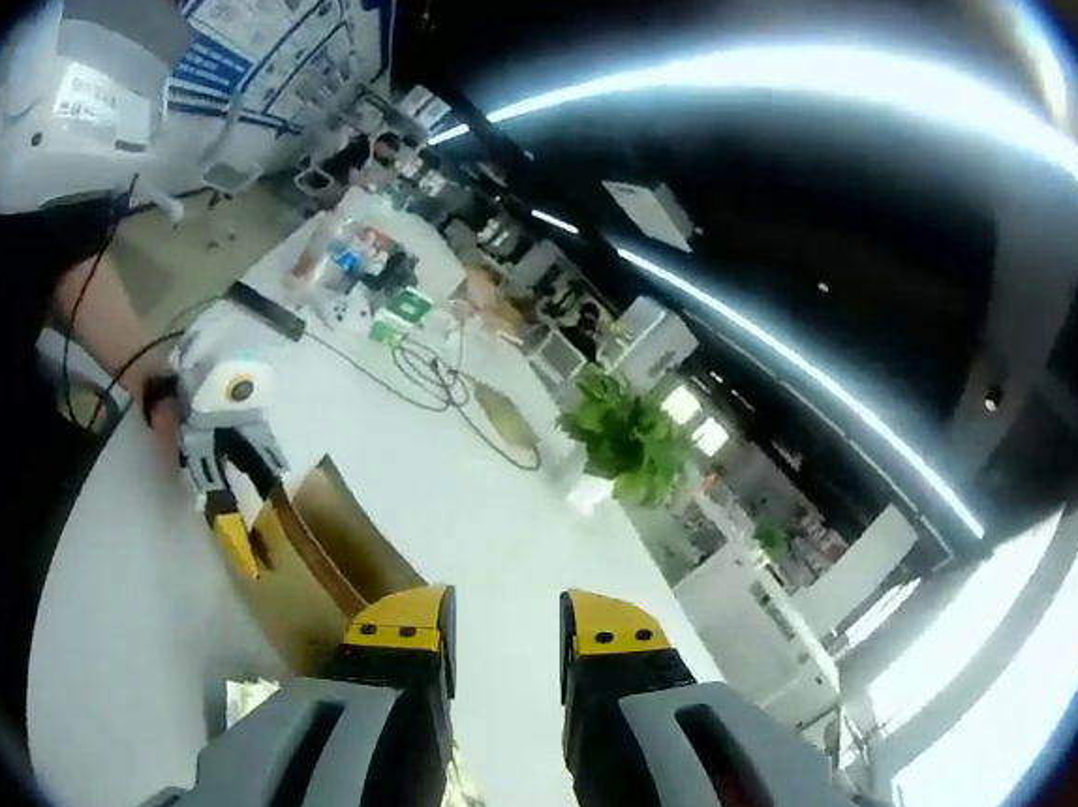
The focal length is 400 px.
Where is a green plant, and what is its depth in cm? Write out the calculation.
Position in the image: (637, 449)
Edge pixels: (592, 474), (652, 404)
Apparent span = √((652 - 592)² + (474 - 404)²) = 92 px
Physical span ≈ 20.4 cm
Depth = focal length × physical span / apparent span = 400 × 20.4 / 92 = 88.7 cm
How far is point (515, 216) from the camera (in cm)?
542.5
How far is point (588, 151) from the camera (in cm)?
367.7
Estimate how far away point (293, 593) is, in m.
0.212
